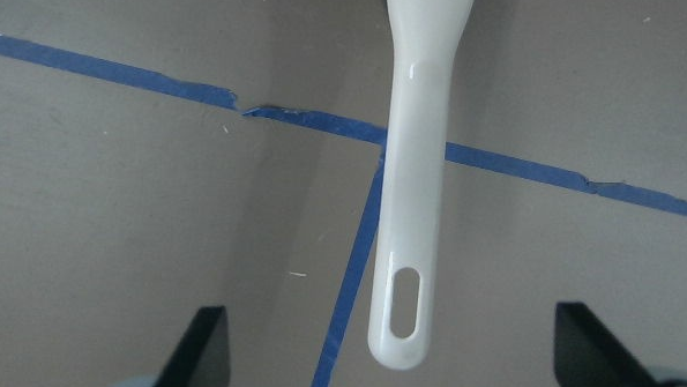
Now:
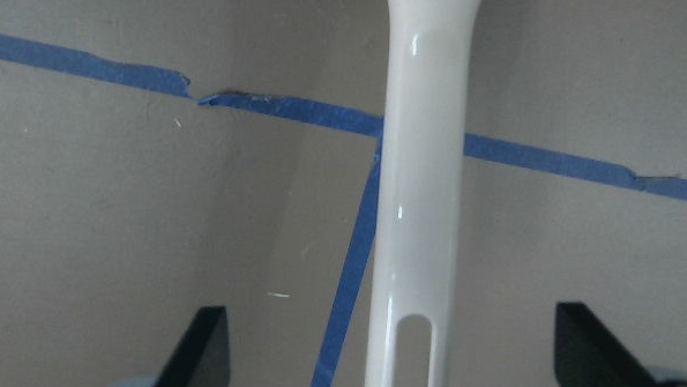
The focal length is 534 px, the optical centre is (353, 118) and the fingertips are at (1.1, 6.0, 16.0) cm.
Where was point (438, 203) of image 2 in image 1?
[426, 188]
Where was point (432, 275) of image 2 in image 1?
[421, 239]
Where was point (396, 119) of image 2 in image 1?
[396, 129]
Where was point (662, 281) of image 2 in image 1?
[613, 271]
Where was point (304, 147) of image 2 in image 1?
[323, 151]
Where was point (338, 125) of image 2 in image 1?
[351, 134]
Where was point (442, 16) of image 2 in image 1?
[432, 50]
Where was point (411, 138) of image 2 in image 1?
[408, 140]
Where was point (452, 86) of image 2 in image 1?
[438, 103]
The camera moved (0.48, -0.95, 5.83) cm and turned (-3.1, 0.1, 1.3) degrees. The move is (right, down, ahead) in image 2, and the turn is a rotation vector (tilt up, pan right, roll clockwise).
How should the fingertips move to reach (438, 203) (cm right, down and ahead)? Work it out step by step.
In image 1: (426, 188)
Lens distortion: small
With the camera's turn undone = (426, 188) rotated by (3.1, -0.1, -1.3) degrees = (426, 157)
Shift in y = 157 - 203 = -46 px
Pixels from centre = 157 - 118 = 39 px
Depth = (focal length × move down - pixels from centre × move ahead) / shift = (534 × (-0.95) - 39 × 5.83) / (-46) = (-507.3 - 227.37) / (-46) = -734.67 / (-46) = 16.0 cm
Right of the camera = (x - centre x) × depth / focal length = (438 - 353) × 16.0 / 534 = 2.5 cm
Down from the camera = (y - centre y) × depth / focal length = (203 - 118) × 16.0 / 534 = 2.5 cm
Offset = (right, down, depth) - fingertips = (2.5, 2.5, 16.0) - (1.1, 6.0, 16.0) = (1.4, -3.5, 0.0) cm
Is that point where the fingertips would close? no
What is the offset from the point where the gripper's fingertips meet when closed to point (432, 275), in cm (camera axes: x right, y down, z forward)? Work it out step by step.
In image 1: (421, 239)
Lens distortion: small
With the camera's turn undone = (421, 239) rotated by (3.1, -0.1, -1.3) degrees = (422, 207)
Shift in y = 207 - 275 = -68 px
Pixels from centre = 207 - 118 = 89 px
Depth = (focal length × move down - pixels from centre × move ahead) / shift = (534 × (-0.95) - 89 × 5.83) / (-68) = (-507.3 - 518.87) / (-68) = -1026.17 / (-68) = 15.1 cm
Right of the camera = (x - centre x) × depth / focal length = (432 - 353) × 15.1 / 534 = 2.2 cm
Down from the camera = (y - centre y) × depth / focal length = (275 - 118) × 15.1 / 534 = 4.4 cm
Offset = (right, down, depth) - fingertips = (2.2, 4.4, 15.1) - (1.1, 6.0, 16.0) = (1.1, -1.6, -0.9) cm
Is that point where the fingertips would close? maybe
